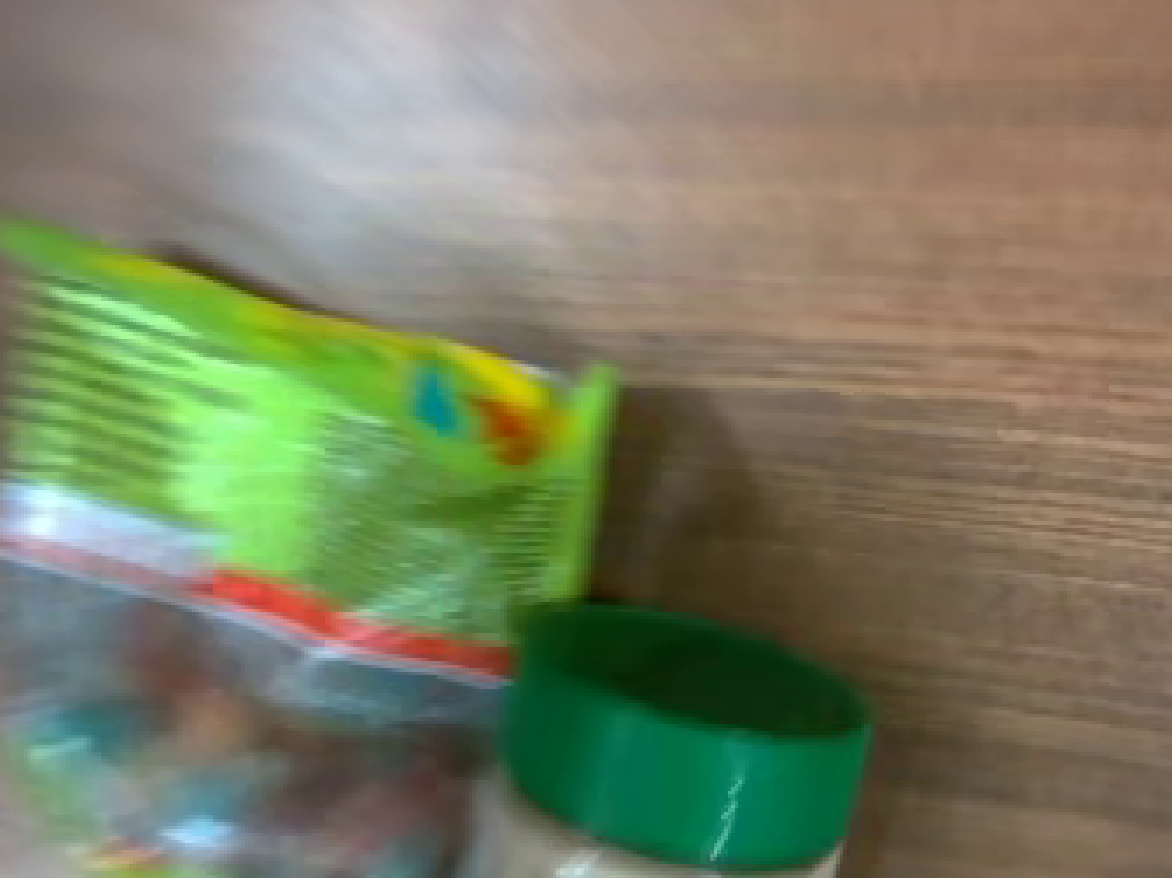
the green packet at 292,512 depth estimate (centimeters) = 23.6
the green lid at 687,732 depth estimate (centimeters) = 17.8
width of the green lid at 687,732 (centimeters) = 6.0
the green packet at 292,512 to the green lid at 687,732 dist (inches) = 4.2
